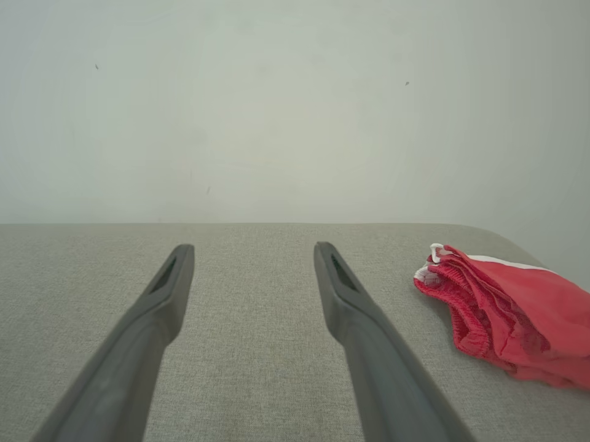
The camera is separated from the point at <587, 294> by eleven inches.
Weighing the point at <307, 369> against the point at <386, 379> for camera distance, the nearer is the point at <386, 379>.
In camera coordinates, the point at <273, 371> has a depth of nine inches.
The point at <386, 379> and the point at <273, 371> are seven inches apart.
Of the point at <61, 166> and the point at <249, 385>, nearest the camera position is the point at <249, 385>.
The camera's distance to the point at <43, 34> comes out to twenty inches.
